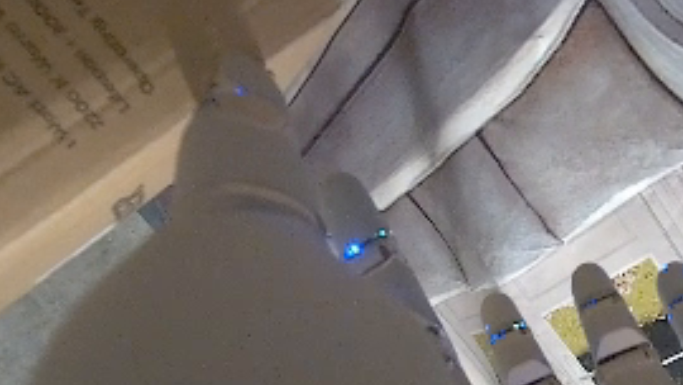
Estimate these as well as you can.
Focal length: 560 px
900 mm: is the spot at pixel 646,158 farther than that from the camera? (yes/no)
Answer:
no
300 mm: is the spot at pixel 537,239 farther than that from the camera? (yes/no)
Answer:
yes
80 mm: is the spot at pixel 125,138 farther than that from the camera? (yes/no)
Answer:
yes
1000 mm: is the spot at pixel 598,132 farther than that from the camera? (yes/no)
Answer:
no
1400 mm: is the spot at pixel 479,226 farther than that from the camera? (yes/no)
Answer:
no
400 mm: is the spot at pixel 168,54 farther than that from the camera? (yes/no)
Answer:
no
